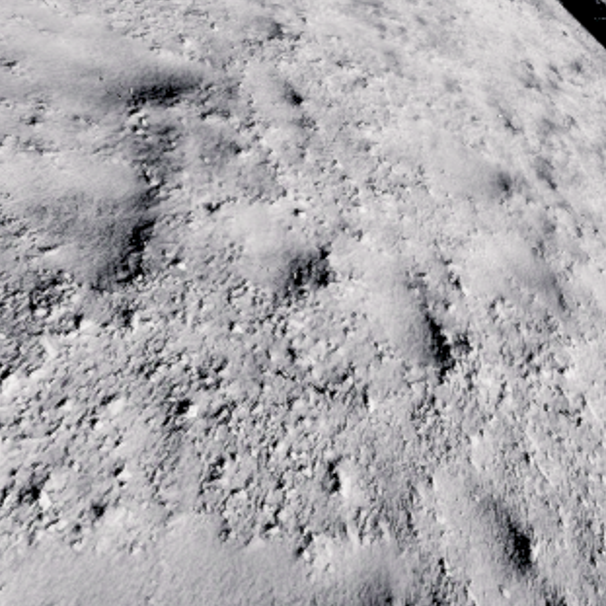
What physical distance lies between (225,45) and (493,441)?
4.25 metres

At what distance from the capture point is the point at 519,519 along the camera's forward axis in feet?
11.9

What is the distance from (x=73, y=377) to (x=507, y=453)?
8.61 feet

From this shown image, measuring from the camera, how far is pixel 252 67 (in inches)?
226

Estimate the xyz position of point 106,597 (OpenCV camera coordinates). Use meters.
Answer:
(-0.73, 1.08, 2.46)

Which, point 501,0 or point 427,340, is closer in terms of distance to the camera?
point 427,340

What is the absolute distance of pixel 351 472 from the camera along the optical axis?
3.33m

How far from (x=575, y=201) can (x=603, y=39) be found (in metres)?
22.1

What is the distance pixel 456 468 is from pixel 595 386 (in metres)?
2.08

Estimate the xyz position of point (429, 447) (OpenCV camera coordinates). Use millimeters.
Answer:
(746, 827, 3688)

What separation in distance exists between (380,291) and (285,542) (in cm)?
201

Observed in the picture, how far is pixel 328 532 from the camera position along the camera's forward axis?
3040 millimetres

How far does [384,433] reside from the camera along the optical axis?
3600 millimetres

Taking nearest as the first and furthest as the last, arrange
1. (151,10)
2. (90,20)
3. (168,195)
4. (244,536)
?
(244,536), (168,195), (90,20), (151,10)

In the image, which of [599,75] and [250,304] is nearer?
[250,304]

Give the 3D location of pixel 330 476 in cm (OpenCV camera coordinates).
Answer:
(15, 87, 326)

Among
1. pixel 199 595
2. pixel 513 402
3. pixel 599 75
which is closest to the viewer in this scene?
pixel 199 595

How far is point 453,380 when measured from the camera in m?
4.16

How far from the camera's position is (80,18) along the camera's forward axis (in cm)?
494

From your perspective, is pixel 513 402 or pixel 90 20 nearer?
pixel 513 402

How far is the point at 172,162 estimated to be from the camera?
14.1 feet

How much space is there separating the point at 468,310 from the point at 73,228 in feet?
9.65

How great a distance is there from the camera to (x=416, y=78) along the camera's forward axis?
8023 mm
